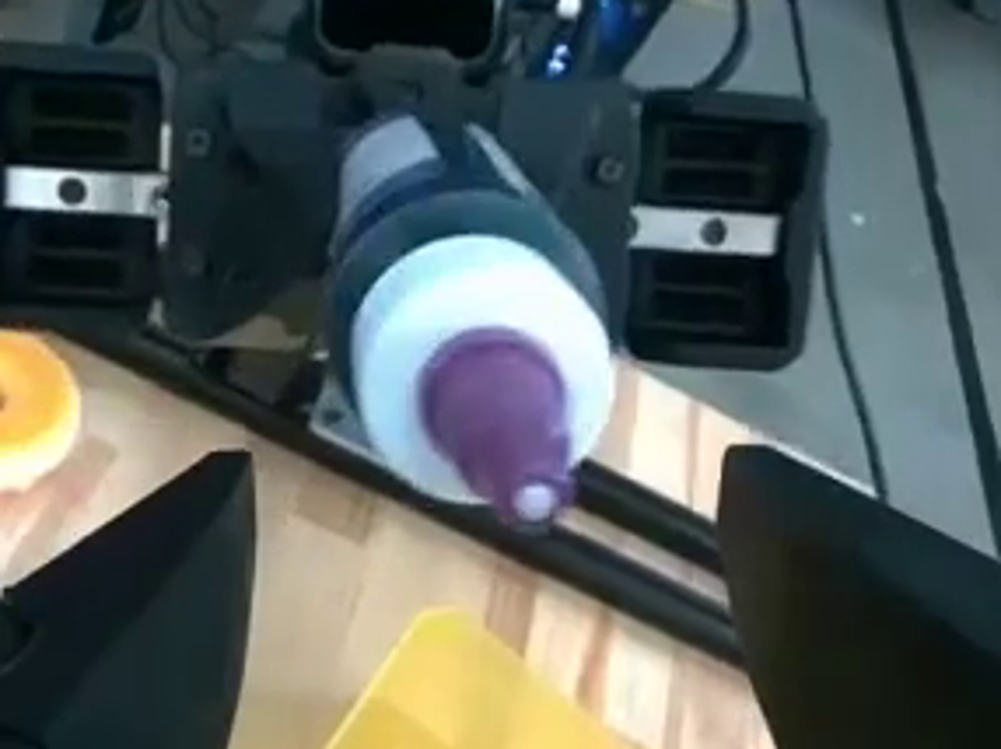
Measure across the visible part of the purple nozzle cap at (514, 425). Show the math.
Real size ≈ 1.3 cm
Edge pixels: (430, 434), (566, 421)
Size in pixels = √((566 - 430)² + (434 - 421)²) = 137 px
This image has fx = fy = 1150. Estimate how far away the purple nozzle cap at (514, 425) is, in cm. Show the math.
Depth = focal length × real size / size in pixels = 1150 × 1.3 / 137 = 10.9 cm
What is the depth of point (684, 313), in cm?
26.6
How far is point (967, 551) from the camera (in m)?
0.082
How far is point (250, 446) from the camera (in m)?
0.570
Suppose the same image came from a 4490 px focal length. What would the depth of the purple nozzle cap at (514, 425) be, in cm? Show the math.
Depth = focal length × real size / size in pixels = 4490 × 1.3 / 137 = 42.6 cm
